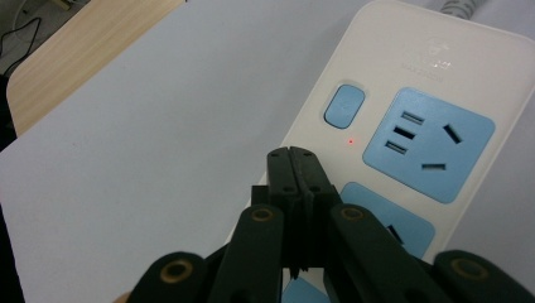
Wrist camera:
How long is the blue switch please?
0.019 m.
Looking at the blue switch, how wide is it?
0.011 m.
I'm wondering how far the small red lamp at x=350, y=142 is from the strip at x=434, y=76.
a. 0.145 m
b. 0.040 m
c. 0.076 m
b
